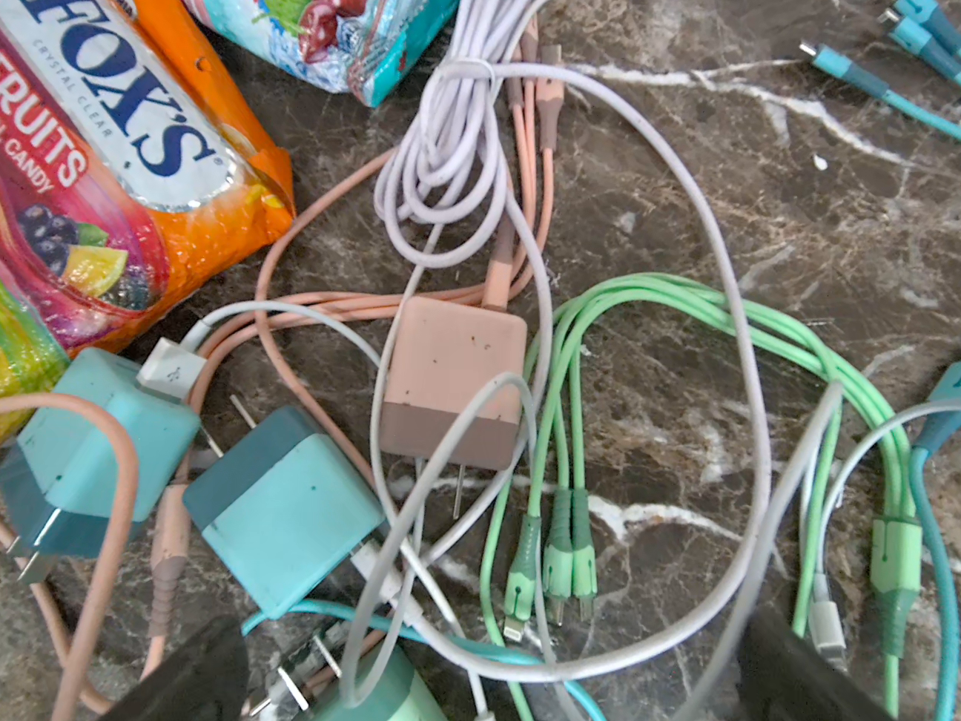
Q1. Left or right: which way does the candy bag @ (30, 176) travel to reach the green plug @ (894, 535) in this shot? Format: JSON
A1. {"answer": "right"}

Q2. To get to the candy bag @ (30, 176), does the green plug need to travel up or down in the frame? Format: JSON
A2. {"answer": "up"}

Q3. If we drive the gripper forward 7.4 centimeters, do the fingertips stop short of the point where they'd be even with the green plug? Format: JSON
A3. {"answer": false}

